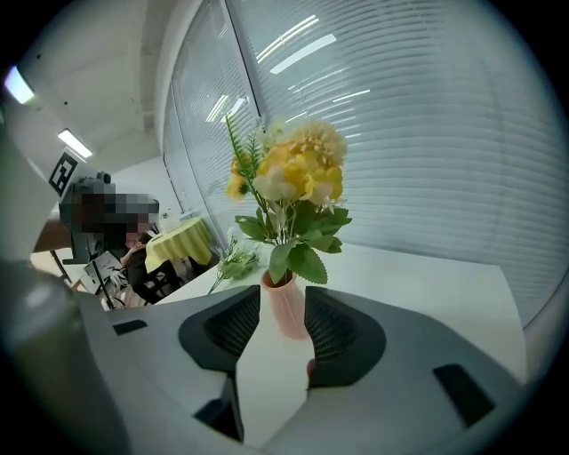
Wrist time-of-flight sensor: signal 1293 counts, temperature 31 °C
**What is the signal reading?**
1293 counts.

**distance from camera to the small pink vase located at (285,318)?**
The small pink vase located at (285,318) has a depth from the camera of 16.9 centimetres.

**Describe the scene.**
A gripper reaches over a white table toward a bouquet of yellow and white flowers with green leaves. Behind it is a glass partition with white blinds. On the left, further back, are a person whose face is blurred out and a table with a yellow-green cloth.

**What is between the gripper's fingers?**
A pink vase of flowers.

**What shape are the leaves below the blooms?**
They are broad ovals with pointed tips.

